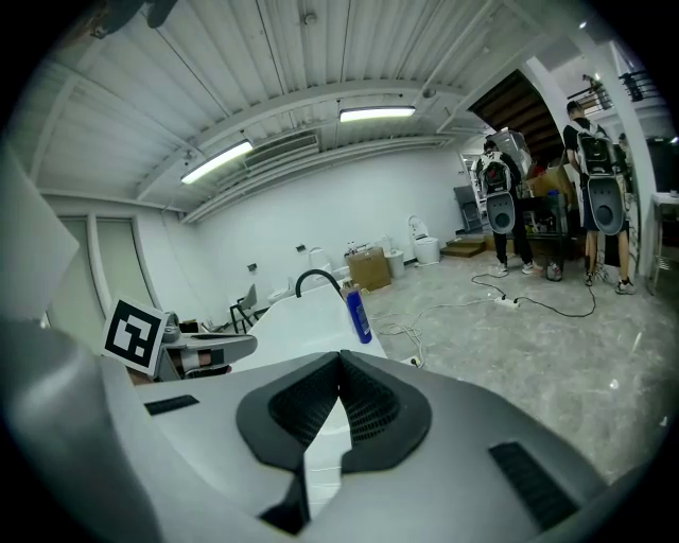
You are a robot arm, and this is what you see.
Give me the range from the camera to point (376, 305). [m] 2.01 meters
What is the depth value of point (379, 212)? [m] 3.10 meters
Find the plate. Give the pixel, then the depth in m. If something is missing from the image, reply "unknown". unknown
